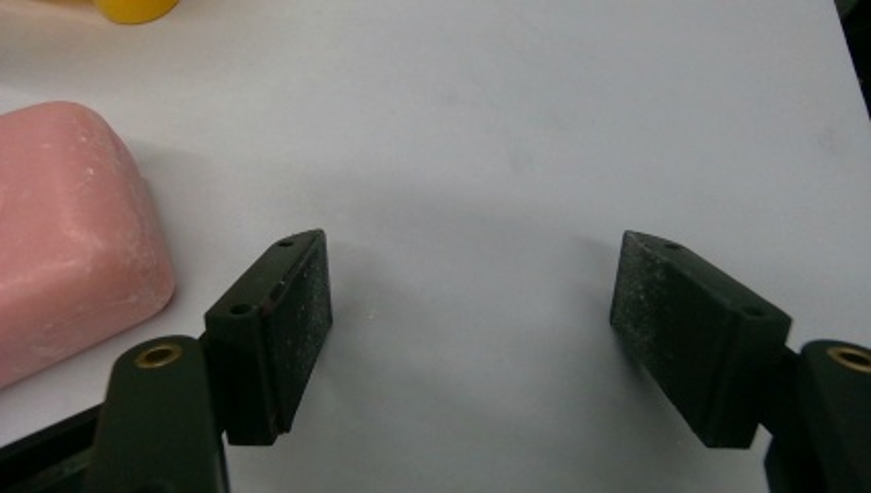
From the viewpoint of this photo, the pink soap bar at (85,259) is 3.3 inches away.
